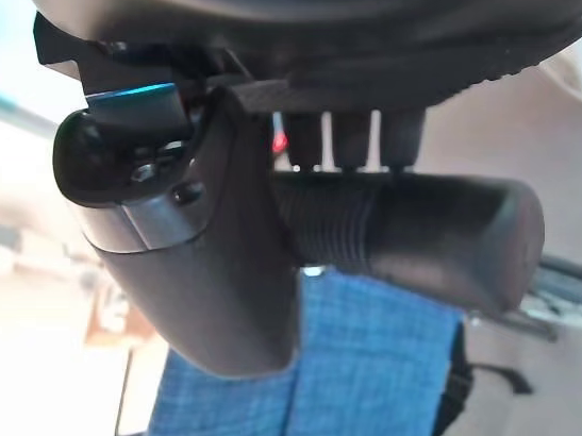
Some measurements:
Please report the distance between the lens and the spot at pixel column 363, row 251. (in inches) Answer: 3.3 inches
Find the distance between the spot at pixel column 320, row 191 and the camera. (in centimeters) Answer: 9.7 centimeters
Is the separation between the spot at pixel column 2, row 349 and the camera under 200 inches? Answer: yes
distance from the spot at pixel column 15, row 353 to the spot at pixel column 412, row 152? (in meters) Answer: 2.568 meters
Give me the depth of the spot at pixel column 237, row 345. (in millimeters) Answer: 82 millimeters
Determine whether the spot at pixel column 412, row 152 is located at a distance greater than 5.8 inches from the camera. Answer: no
